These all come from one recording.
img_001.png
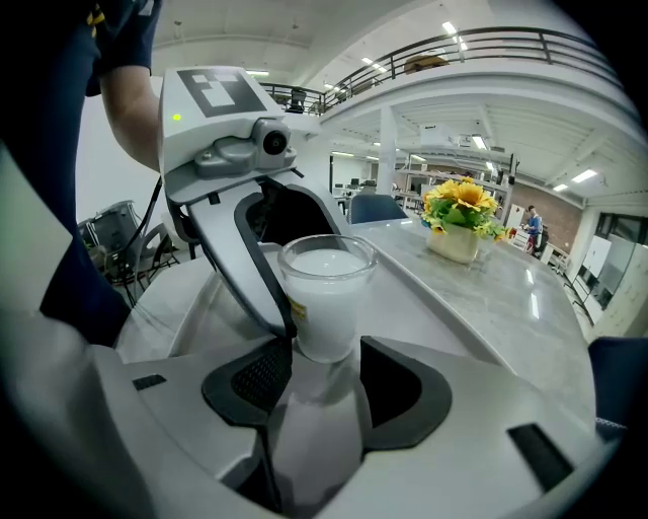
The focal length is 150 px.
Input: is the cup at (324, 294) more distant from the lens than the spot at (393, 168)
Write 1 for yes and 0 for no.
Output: 0
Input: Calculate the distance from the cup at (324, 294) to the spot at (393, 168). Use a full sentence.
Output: Between the cup at (324, 294) and the spot at (393, 168), the distance is 330.9 centimetres.
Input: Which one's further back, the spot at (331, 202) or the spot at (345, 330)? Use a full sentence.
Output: Of the spot at (331, 202) and the spot at (345, 330), the one with the larger depth is the spot at (331, 202).
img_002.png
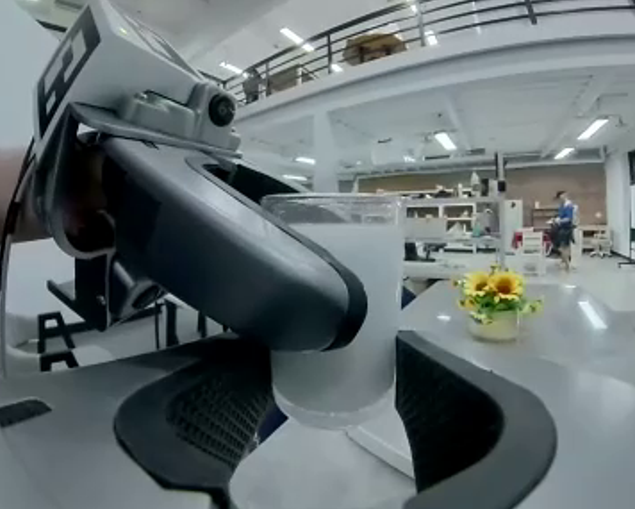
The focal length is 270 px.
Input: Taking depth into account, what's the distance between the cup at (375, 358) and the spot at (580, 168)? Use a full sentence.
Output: The straight-line distance between the cup at (375, 358) and the spot at (580, 168) is 755.9 centimetres.
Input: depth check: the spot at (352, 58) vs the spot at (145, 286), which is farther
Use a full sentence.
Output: Ranking the spot at (352, 58) and the spot at (145, 286) by depth, the farther comes out as the spot at (352, 58).
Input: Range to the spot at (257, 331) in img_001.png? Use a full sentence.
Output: The spot at (257, 331) in img_001.png appears at a camera distance of 13.1 centimetres.
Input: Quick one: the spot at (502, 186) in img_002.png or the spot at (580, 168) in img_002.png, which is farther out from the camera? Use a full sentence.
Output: Of the spot at (580, 168) in img_002.png and the spot at (502, 186) in img_002.png, the one farther from the camera is the spot at (580, 168) in img_002.png.
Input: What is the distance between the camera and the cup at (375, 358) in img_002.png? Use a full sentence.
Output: In camera coordinates, the cup at (375, 358) in img_002.png has a depth of 10.2 centimetres.
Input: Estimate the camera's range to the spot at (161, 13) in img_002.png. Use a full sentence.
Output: The spot at (161, 13) in img_002.png appears at a camera distance of 392.8 centimetres.
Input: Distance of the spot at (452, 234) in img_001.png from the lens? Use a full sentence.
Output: The spot at (452, 234) in img_001.png sits 26.7 centimetres from the camera.
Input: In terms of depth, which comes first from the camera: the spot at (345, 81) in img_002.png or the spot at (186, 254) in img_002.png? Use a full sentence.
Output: In the comparison between the spot at (345, 81) in img_002.png and the spot at (186, 254) in img_002.png, the closer to the camera is the spot at (186, 254) in img_002.png.
